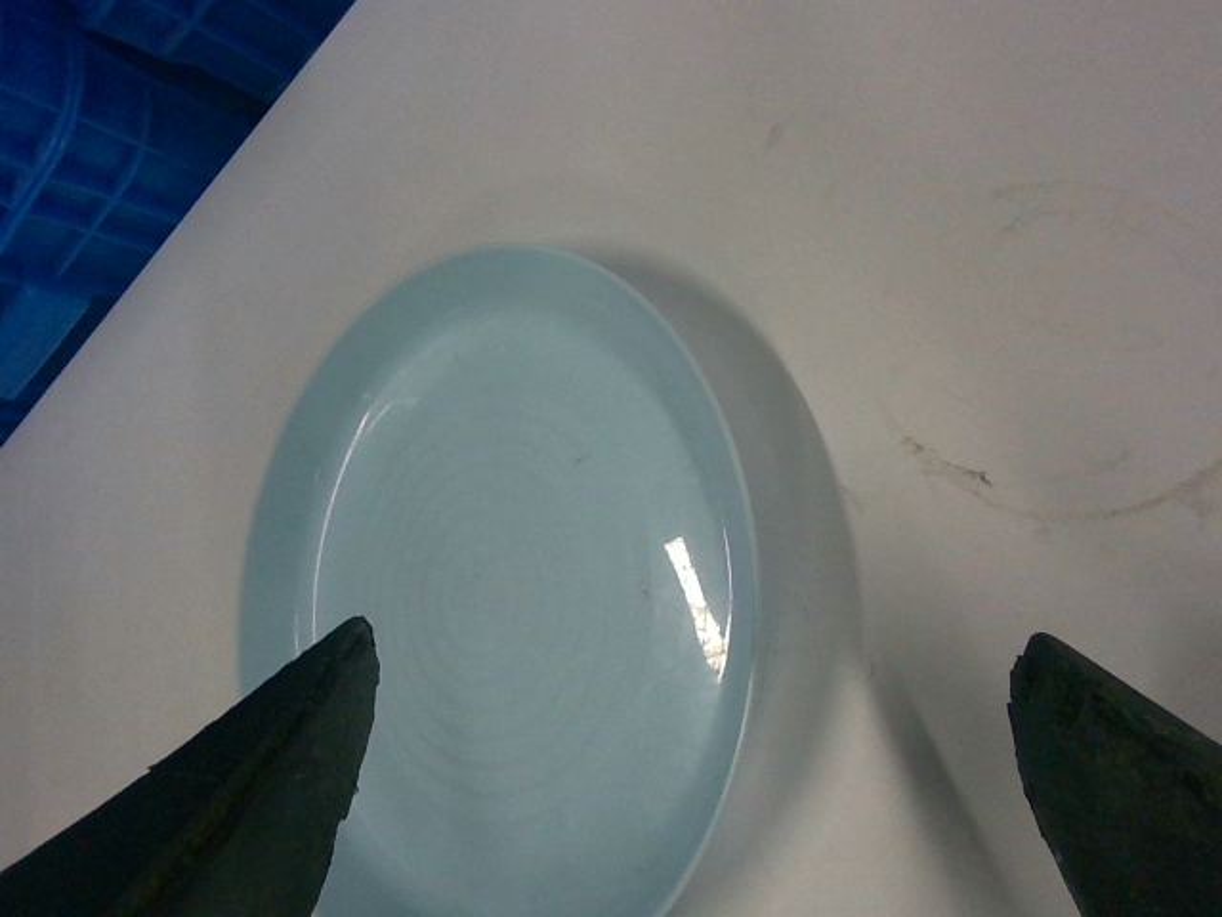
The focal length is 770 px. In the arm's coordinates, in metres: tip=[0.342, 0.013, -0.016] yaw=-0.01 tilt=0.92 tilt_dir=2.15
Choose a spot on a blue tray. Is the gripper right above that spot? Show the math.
Blue tray: pixel (505, 575)
Spot straight below the gripper: (860, 644)
Error right in the image ~ -0.095 m
Error up in the image ~ 0.016 m
Image right, in the arm's axes = (cos(yaw), sin(yaw)) = (cos(-0.01), sin(-0.01)) = (1.000, -0.010)
Image up, in the arm's axes = (-sin(yaw), cos(yaw)) = (0.010, 1.000)
Move = error right * image right + error up * image up = -0.095 * (1.000, -0.010) + 0.016 * (0.010, 1.000) = (-0.095, 0.017) m
Goal = tip + move = (0.342, 0.013) + (-0.095, 0.017) = (0.247, 0.030) m
Length of the move = sqrt((-0.095)**2 + 0.017**2) = 0.097 m
Lined up (within 0.02 m)? 0.097 >= 0.02, so no
